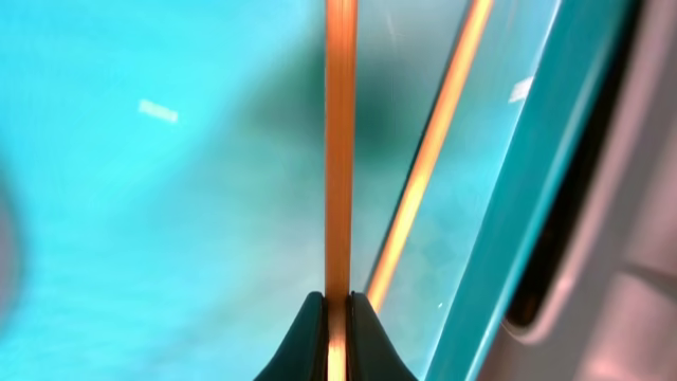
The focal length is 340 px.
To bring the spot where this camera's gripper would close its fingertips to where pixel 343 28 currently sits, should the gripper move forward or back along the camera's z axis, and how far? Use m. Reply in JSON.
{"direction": "back", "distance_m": 0.022}

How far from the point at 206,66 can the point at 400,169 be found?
9.0cm

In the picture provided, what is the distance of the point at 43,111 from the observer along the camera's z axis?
0.15m

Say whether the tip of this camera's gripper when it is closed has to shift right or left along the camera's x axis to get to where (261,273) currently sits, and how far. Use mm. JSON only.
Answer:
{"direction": "left", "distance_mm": 35}

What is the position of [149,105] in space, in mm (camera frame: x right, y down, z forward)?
(-78, -35, 144)

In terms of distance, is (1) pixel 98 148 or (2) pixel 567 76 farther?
(1) pixel 98 148

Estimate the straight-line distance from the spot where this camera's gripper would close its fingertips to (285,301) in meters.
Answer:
0.08

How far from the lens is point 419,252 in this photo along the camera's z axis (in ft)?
0.51

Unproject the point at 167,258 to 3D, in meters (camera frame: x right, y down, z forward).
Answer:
(-0.080, 0.034, 0.164)

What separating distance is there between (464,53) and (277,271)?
123mm

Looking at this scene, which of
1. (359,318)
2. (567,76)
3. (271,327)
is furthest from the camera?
(271,327)

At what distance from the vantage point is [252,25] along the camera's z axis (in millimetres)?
133

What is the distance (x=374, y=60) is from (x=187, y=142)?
0.09 metres

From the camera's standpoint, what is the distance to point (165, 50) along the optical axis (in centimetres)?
13.7

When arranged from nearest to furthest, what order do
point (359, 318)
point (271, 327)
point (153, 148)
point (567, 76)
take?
point (359, 318)
point (567, 76)
point (153, 148)
point (271, 327)

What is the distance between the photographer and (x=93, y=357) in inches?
7.18

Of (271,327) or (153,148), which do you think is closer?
(153,148)

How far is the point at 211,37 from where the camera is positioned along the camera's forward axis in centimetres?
13.5

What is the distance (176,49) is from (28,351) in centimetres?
18.0

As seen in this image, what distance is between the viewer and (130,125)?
0.15m

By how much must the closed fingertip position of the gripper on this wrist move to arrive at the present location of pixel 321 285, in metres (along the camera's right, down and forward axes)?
(-0.007, 0.011, 0.068)

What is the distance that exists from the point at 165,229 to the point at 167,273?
2.3cm

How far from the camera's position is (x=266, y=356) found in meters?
0.18

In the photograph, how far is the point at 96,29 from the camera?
0.14 metres

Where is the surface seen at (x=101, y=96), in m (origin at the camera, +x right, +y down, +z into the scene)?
(-0.099, -0.039, 0.144)

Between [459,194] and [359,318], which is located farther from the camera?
[459,194]

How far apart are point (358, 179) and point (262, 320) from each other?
0.09 metres
